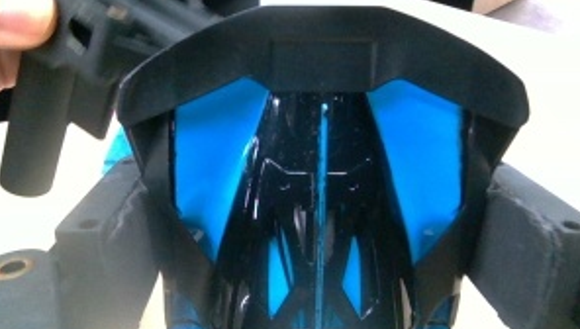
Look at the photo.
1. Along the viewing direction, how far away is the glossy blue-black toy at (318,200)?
72 mm
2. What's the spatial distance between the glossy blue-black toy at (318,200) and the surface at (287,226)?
7 mm
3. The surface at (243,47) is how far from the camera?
63 mm
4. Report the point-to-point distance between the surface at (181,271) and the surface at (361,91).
43 mm
